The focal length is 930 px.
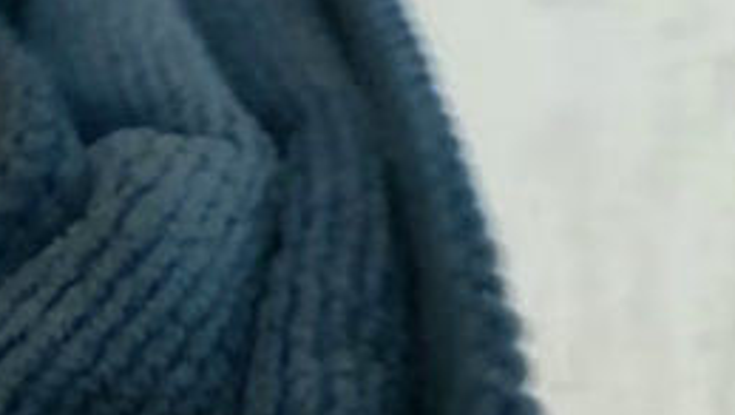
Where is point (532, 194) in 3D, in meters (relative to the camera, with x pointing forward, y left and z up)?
(0.332, -0.056, 0.004)

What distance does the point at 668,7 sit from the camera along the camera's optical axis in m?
0.285

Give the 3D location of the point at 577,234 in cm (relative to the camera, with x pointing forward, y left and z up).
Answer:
(33.6, -7.3, -1.0)

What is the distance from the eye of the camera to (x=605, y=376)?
36.8 cm

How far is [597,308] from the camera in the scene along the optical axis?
351 millimetres

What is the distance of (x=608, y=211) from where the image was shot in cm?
32.7

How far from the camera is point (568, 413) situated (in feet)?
1.255

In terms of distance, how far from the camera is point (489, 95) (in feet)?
1.036

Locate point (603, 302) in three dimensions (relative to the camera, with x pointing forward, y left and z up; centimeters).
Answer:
(34.9, -8.5, -3.5)

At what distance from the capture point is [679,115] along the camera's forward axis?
301 mm

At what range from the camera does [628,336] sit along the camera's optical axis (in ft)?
1.160

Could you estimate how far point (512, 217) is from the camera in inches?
13.35
